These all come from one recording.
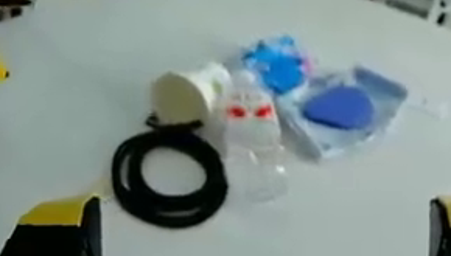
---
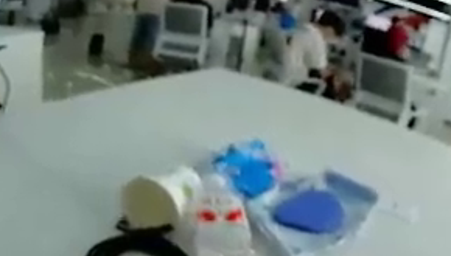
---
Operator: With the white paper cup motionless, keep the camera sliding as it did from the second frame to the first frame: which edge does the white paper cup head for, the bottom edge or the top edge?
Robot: the top edge
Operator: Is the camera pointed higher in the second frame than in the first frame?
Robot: yes
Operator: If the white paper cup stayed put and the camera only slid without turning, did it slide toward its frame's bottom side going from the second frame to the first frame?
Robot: yes
